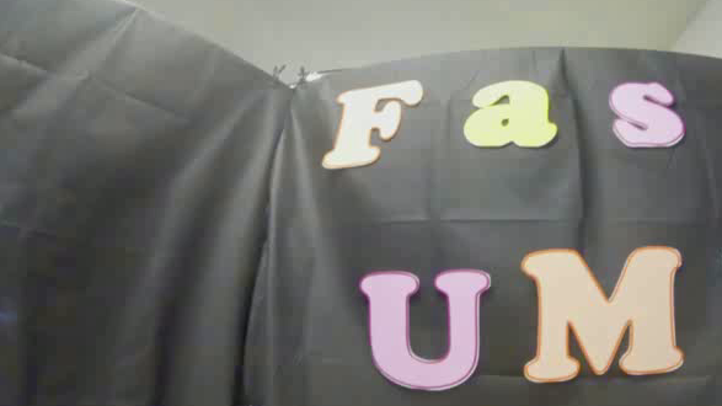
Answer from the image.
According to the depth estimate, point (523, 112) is 95 centimeters from the camera.
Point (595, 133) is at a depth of 84 centimeters.
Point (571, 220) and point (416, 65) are 73 centimeters apart.
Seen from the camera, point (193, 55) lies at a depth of 104 centimeters.
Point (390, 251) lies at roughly 93 centimeters from the camera.
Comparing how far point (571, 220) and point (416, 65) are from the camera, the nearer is point (571, 220).
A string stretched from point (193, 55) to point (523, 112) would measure 93 centimeters.
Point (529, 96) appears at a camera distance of 96 centimeters.
